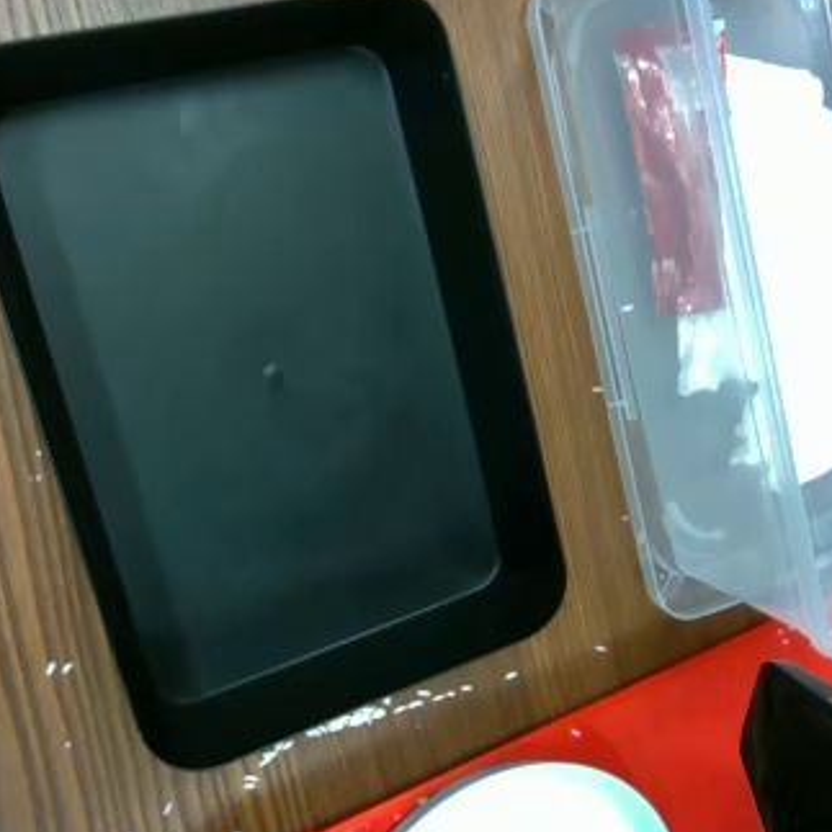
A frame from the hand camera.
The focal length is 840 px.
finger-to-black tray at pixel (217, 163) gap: 29 centimetres
